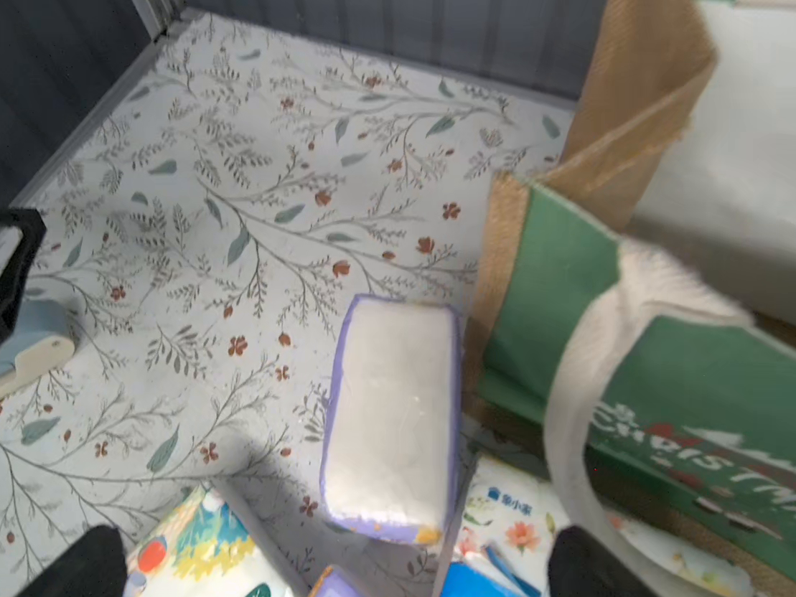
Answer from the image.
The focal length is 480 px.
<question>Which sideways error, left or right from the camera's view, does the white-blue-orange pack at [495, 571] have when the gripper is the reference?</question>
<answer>Right</answer>
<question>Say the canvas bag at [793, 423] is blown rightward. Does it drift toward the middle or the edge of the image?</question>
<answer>The edge</answer>
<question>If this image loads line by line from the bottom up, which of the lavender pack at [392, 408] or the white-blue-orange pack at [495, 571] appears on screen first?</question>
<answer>The white-blue-orange pack</answer>
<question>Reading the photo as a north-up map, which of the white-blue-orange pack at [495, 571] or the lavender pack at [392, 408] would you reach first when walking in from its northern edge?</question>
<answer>The lavender pack</answer>
